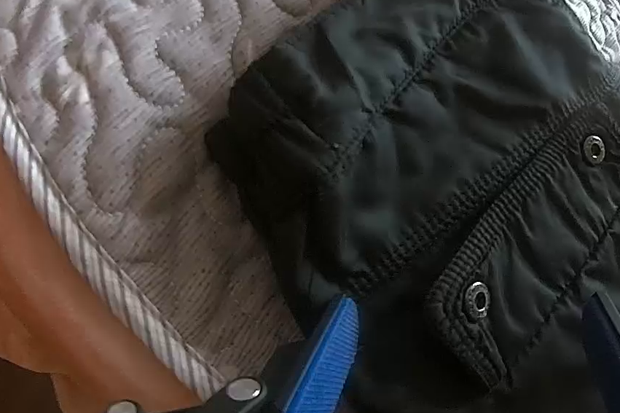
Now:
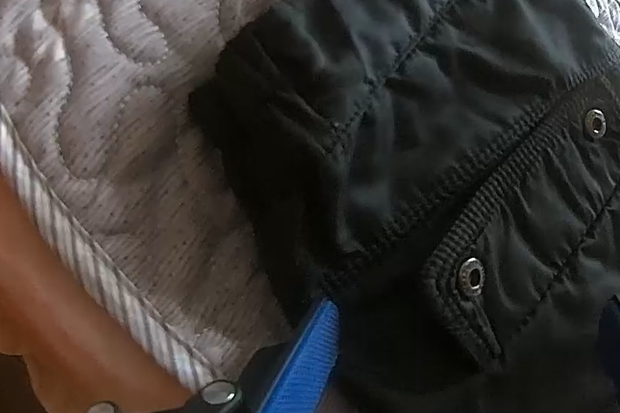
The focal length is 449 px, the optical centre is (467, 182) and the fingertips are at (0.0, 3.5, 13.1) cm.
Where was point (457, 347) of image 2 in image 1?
[464, 368]
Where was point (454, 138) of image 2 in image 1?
[455, 165]
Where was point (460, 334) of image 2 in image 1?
[467, 355]
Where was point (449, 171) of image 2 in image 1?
[451, 197]
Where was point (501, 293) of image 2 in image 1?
[506, 316]
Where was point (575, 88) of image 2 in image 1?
[573, 115]
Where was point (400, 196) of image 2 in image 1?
[404, 220]
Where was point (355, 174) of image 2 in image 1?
[358, 196]
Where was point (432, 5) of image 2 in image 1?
[426, 42]
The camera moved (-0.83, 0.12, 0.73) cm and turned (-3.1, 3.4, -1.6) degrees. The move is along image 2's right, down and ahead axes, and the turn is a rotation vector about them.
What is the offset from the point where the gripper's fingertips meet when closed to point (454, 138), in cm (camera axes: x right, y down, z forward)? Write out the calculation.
Same point in image 1: (455, 165)
Lens distortion: small
With the camera's turn undone = (455, 165) rotated by (3.1, -3.4, 1.6) degrees = (429, 140)
Disparity in x = 429 - 454 = -25 px
Pixels from centre = 429 - 467 = -38 px
Depth = (focal length * move right - pixels from centre * move ahead) / disparity = (449 * (-0.83) - (-38) * 0.73) / (-25) = (-372.67 - (-27.74)) / (-25) = -344.93 / (-25) = 13.8 cm
Right of the camera = (x - centre x) * depth / focal length = (454 - 467) * 13.8 / 449 = -0.4 cm
Down from the camera = (y - centre y) * depth / focal length = (138 - 182) * 13.8 / 449 = -1.4 cm
Offset = (right, down, depth) - fingertips = (-0.4, -1.4, 13.8) - (0.0, 3.5, 13.1) = (-0.4, -4.9, 0.7) cm
Is that point where the fingertips would close? no
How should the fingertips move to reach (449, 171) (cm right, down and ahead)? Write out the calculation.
Same point in image 1: (451, 197)
Lens distortion: small
With the camera's turn undone = (451, 197) rotated by (3.1, -3.4, 1.6) degrees = (424, 172)
Disparity in x = 424 - 449 = -25 px
Pixels from centre = 424 - 467 = -43 px
Depth = (focal length * move right - pixels from centre * move ahead) / disparity = (449 * (-0.83) - (-43) * 0.73) / (-25) = (-372.67 - (-31.39)) / (-25) = -341.28 / (-25) = 13.7 cm
Right of the camera = (x - centre x) * depth / focal length = (449 - 467) * 13.7 / 449 = -0.5 cm
Down from the camera = (y - centre y) * depth / focal length = (171 - 182) * 13.7 / 449 = -0.3 cm
Offset = (right, down, depth) - fingertips = (-0.5, -0.3, 13.7) - (0.0, 3.5, 13.1) = (-0.5, -3.8, 0.6) cm
Is that point where the fingertips would close? no
